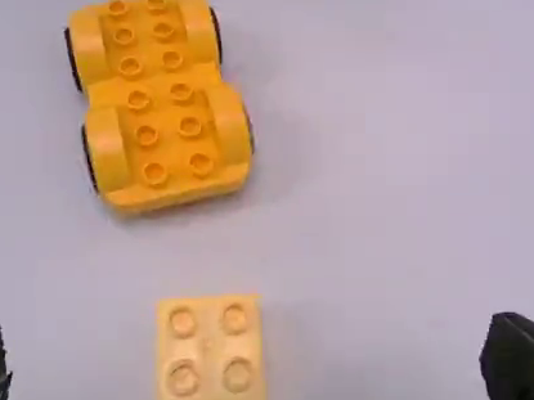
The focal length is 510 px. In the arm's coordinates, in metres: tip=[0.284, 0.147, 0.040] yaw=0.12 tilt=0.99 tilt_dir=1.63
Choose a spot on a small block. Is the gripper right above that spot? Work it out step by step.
Small block: at (214, 373)
Going straight down, the gripper lands at: (230, 382)
Offset right in the picture: about -0.005 m
Offset up in the picture: about 0.003 m
Picture right, in the arm's axes = (cos(yaw), sin(yaw)) = (cos(0.12), sin(0.12)) = (0.993, 0.120)
Picture up, in the arm's axes = (-sin(yaw), cos(yaw)) = (-0.120, 0.993)
Move = offset right * picture right + offset up * picture up = -0.005 * (0.993, 0.120) + 0.003 * (-0.120, 0.993) = (-0.005, 0.002) m
New position = tip + move = (0.284, 0.147) + (-0.005, 0.002) = (0.279, 0.149) m
Length of the move = sqrt((-0.005)^2 + 0.002^2) = 0.005 m
Lined up (within 0.02 m)? 0.005 < 0.02, so yes
